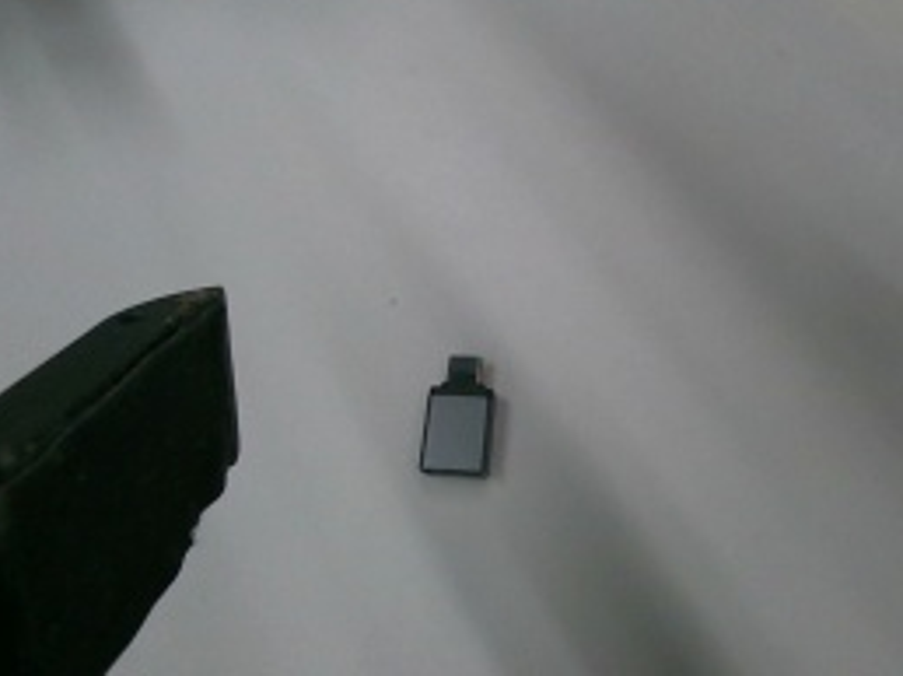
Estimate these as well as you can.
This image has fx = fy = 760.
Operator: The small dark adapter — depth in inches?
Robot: 6.4 inches.
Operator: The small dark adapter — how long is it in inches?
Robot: 1.0 inches.
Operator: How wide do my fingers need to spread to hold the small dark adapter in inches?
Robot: 0.6 inches.
